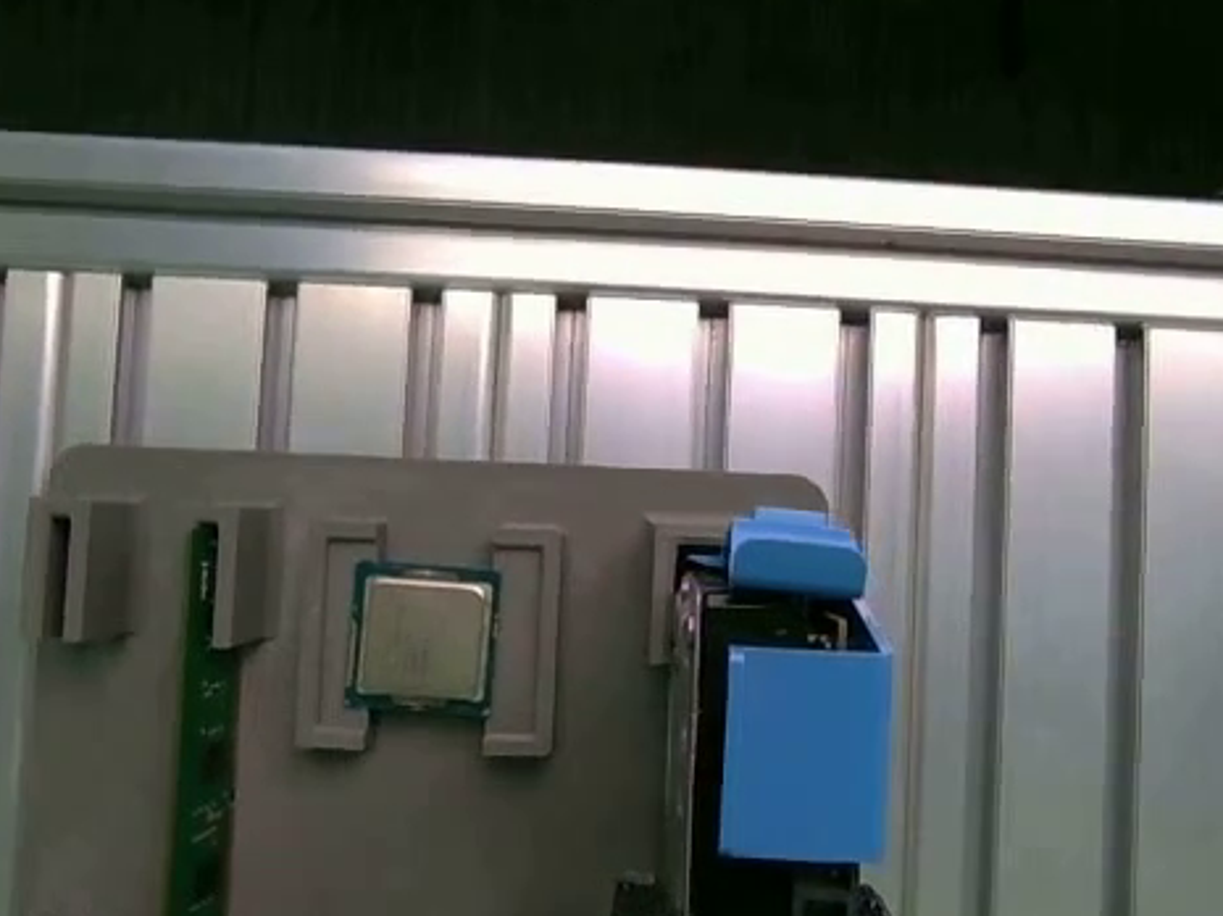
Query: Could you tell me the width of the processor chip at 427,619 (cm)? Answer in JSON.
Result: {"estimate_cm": 3.5}
